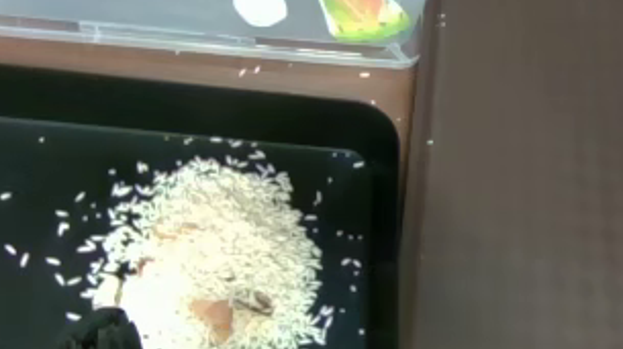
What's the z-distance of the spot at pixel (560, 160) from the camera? Looks like 41.2 centimeters.
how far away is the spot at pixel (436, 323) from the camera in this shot Around 36.1 centimeters.
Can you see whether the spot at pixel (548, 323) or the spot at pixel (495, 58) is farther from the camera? The spot at pixel (495, 58).
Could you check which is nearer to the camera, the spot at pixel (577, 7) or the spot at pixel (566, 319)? The spot at pixel (566, 319) is closer.
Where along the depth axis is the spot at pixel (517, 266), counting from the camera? Roughly 37.9 centimeters.
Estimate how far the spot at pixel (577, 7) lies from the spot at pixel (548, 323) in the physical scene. 24.9 centimeters
